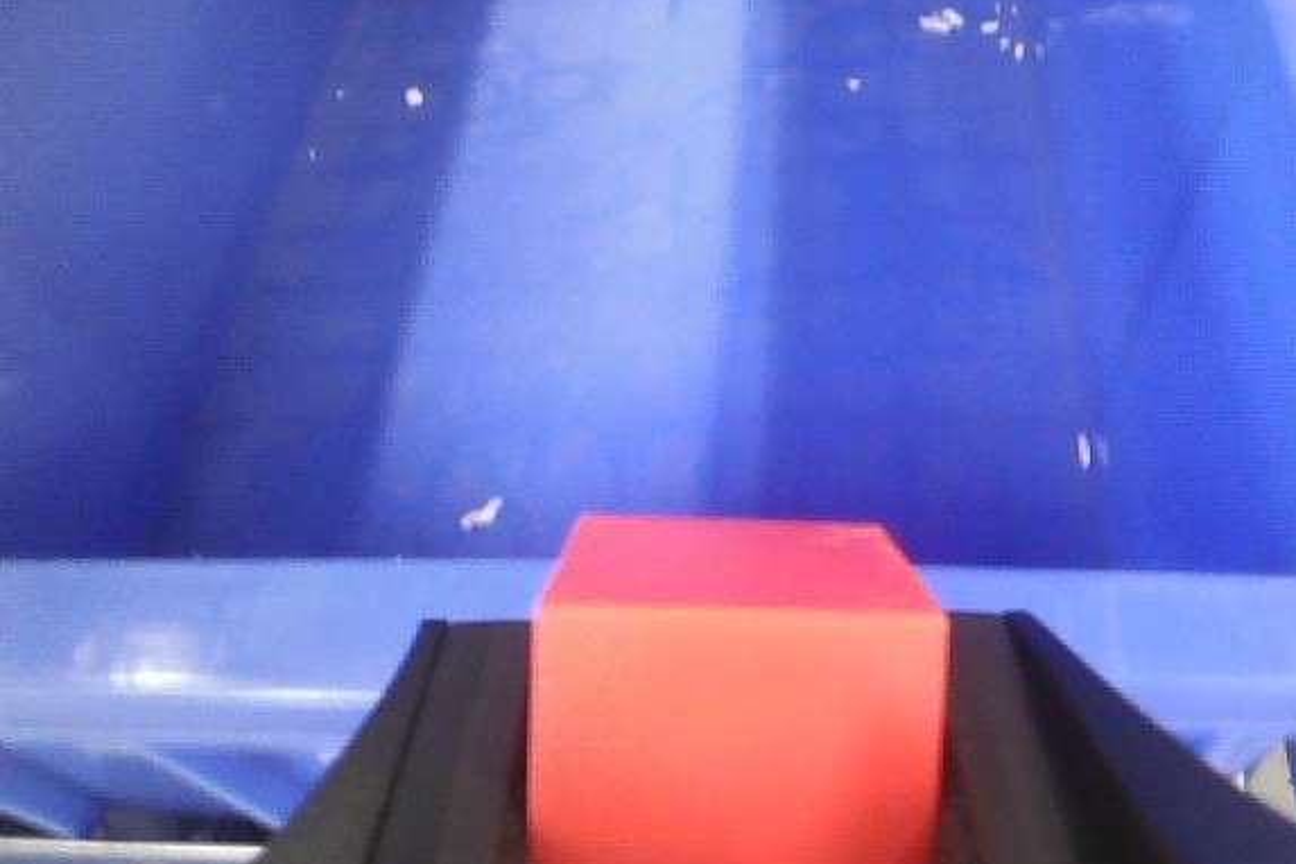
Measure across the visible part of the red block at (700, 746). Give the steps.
True size ~ 3.3 cm
Edge pixels: (530, 741), (939, 754)
Size in pixels = sqrt((939 - 530)**2 + (754 - 741)**2) = 409 px
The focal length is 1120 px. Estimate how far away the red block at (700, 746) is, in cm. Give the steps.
Distance = focal length * true size / size in pixels = 1120 * 3.3 / 409 = 9.0 cm
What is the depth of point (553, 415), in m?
0.395
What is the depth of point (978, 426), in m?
0.378
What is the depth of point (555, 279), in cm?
43.1
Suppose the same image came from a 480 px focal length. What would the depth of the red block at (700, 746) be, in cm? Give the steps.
Distance = focal length * true size / size in pixels = 480 * 3.3 / 409 = 3.9 cm
